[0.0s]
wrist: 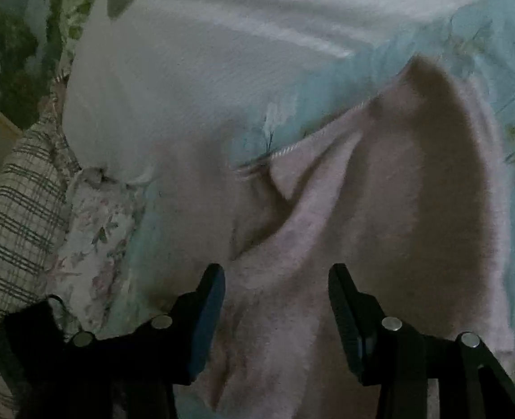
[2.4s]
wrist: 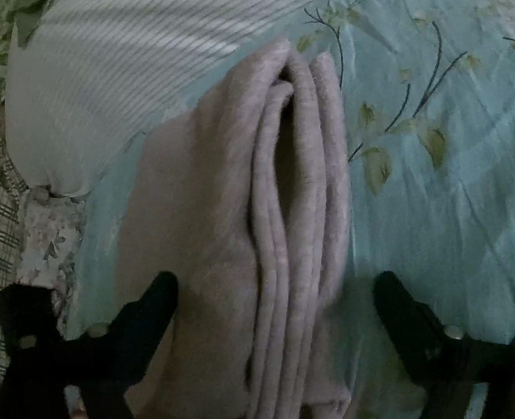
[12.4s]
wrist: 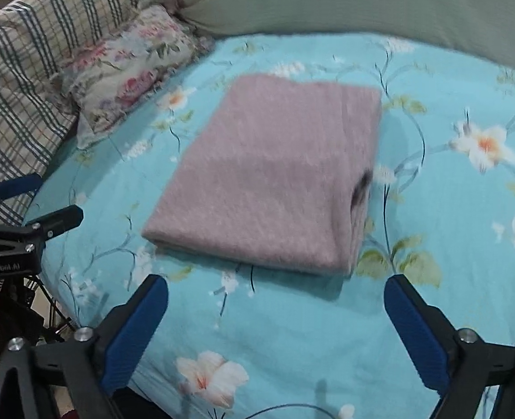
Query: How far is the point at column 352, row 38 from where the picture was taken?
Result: approx. 47.9 cm
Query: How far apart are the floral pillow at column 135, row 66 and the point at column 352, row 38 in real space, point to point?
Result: approx. 50.6 cm
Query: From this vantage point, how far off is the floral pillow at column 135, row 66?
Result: approx. 55.9 cm
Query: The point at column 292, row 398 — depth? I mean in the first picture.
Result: approx. 15.8 cm
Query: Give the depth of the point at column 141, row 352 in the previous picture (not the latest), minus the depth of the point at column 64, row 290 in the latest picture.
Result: -21.7 cm
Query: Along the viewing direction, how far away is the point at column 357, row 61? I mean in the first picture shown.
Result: approx. 29.1 cm
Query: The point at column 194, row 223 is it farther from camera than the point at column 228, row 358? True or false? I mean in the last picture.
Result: true
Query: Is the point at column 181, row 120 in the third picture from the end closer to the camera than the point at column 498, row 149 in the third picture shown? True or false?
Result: false
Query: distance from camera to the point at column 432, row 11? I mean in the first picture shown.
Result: approx. 21.3 cm
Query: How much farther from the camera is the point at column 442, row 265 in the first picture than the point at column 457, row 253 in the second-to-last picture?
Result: 4.3 cm
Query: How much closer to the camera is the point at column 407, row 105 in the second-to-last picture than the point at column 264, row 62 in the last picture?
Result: 41.1 cm
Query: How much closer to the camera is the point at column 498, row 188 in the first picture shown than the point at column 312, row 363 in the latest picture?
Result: 8.1 cm
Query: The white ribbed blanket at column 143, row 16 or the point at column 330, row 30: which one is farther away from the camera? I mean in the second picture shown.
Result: the white ribbed blanket at column 143, row 16
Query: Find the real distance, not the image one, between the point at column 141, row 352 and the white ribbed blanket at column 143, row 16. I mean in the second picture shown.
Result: approx. 35.2 cm
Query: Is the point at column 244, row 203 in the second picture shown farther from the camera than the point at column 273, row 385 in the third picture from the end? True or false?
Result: false
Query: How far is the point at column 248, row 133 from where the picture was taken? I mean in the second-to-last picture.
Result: approx. 11.4 cm
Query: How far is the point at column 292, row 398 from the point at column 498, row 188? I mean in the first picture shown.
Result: approx. 18.8 cm
